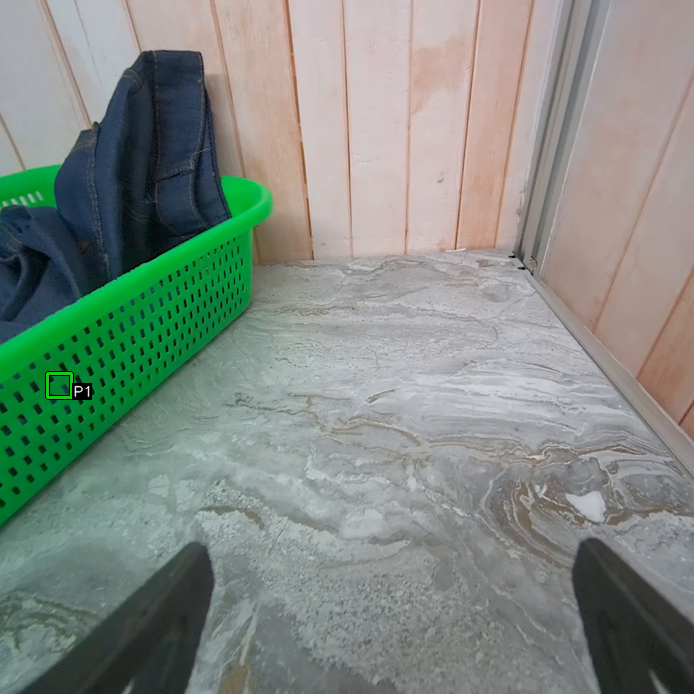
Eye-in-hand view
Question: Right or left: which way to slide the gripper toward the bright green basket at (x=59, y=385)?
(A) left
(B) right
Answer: (A) left

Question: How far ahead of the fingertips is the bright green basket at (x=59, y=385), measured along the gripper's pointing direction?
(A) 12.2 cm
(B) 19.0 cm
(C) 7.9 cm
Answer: (A) 12.2 cm

